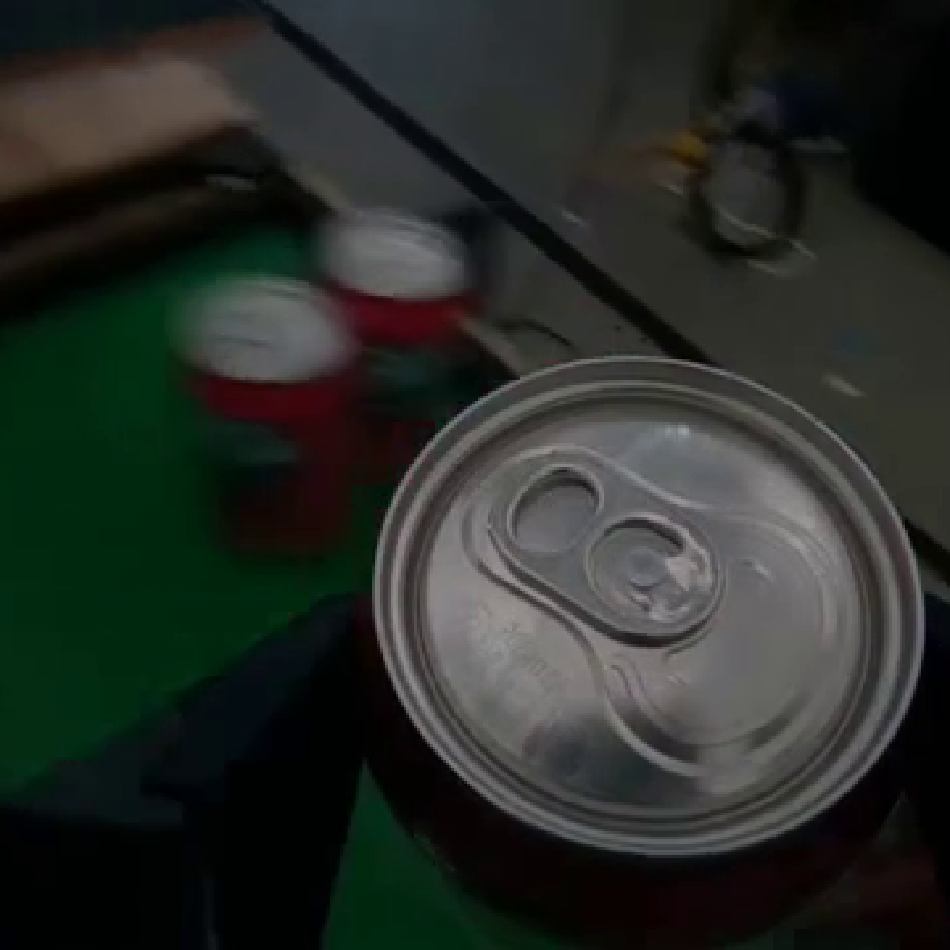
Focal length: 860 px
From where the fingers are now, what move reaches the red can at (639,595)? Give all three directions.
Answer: right 0.0 inches, up 0.6 inches, back 0.8 inches
